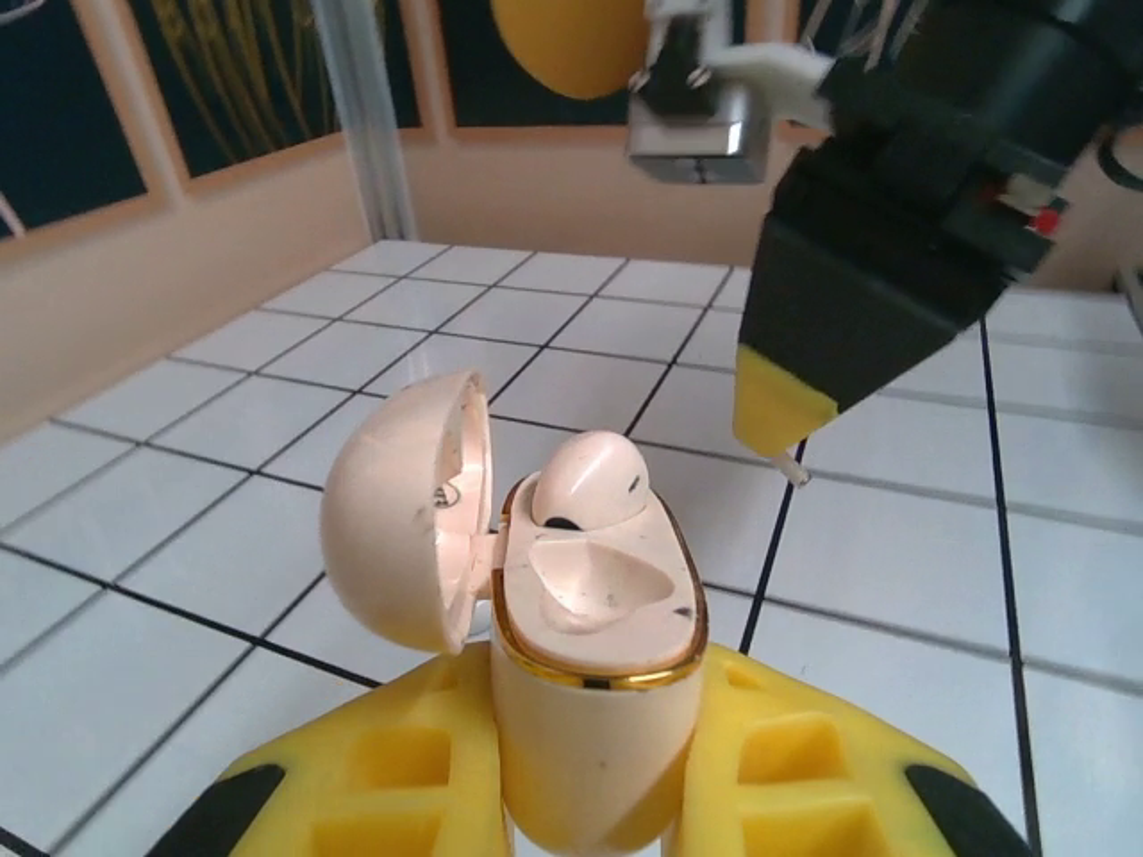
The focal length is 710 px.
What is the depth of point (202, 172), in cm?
62.7
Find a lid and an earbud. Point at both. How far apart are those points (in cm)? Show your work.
Lid: pixel (406, 504), depth ≈ 6.5 cm
Earbud: pixel (593, 486), depth ≈ 8.6 cm
Gap in the image plane ≈ 1.8 cm
Depth gap = 8.6 - 6.5 = 2.1 cm
Total distance = sqrt(gap in the image plane^2 + depth gap^2) = sqrt(1.8^2 + 2.1^2) = 2.8 cm
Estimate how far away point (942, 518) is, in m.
0.346
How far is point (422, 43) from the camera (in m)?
0.726
